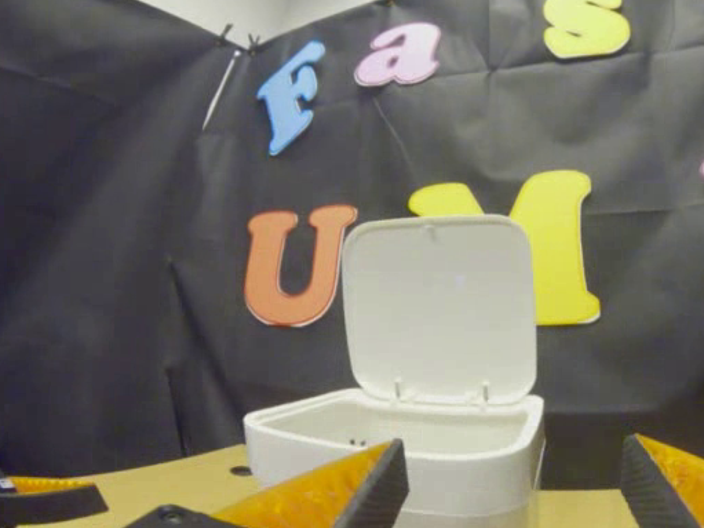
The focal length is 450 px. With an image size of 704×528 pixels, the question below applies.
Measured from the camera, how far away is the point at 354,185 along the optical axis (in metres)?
0.950

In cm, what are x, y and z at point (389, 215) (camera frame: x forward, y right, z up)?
(88.2, 7.3, 10.9)

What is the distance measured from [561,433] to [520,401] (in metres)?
0.342

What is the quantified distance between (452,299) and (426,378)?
3.76 inches

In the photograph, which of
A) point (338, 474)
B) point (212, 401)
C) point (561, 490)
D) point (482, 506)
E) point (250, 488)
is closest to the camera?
point (338, 474)

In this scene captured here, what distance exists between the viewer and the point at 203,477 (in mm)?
776

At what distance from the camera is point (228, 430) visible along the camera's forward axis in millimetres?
1049

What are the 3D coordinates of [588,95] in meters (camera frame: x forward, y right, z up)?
(0.679, 0.418, 0.366)

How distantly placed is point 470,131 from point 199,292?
827 mm

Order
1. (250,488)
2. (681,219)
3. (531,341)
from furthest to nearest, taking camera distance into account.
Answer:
1. (250,488)
2. (681,219)
3. (531,341)

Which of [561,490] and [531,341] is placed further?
[561,490]

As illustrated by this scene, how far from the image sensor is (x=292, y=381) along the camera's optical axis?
0.941m

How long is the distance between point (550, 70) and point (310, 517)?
905 millimetres

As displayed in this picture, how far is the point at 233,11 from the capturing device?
5.181 ft

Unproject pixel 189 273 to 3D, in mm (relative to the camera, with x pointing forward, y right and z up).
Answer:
(1186, -469, -31)

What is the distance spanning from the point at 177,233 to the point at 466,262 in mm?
1057

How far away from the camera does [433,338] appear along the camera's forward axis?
1.357 feet

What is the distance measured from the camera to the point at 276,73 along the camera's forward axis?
1252mm

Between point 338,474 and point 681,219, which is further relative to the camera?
point 681,219

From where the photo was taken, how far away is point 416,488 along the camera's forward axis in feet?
0.727

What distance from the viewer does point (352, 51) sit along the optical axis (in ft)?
3.575

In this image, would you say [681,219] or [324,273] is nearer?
[681,219]

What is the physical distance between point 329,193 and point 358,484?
2.965 feet
